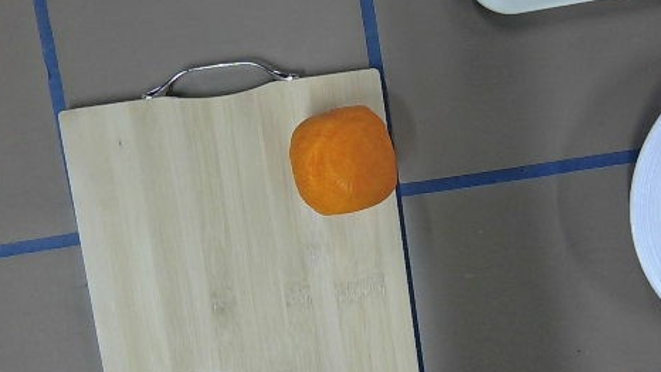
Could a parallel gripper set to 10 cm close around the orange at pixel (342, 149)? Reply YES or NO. YES
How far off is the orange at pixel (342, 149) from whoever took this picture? 42 cm
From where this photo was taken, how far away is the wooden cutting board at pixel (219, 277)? 50 cm
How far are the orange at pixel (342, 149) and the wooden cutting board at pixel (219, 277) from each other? 16 cm
